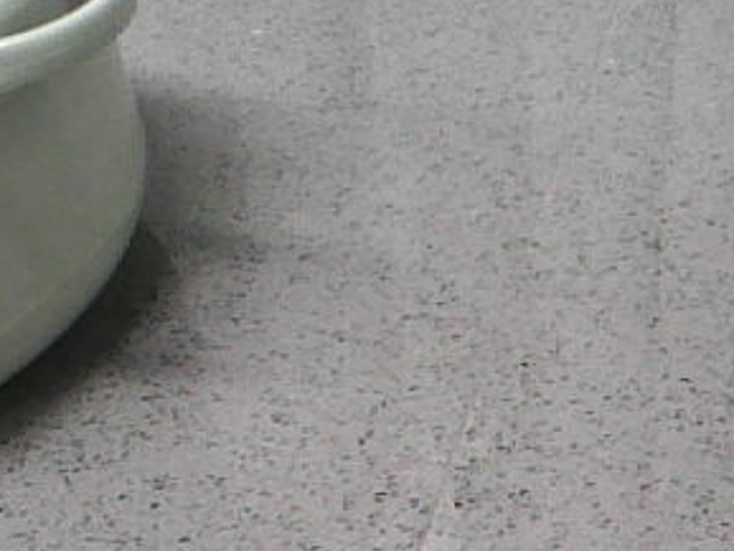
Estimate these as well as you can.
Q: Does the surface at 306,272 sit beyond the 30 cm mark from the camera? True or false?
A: True
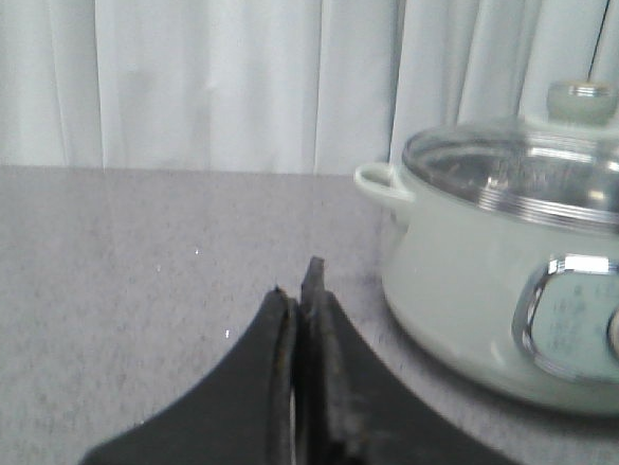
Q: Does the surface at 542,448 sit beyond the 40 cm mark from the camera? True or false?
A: False
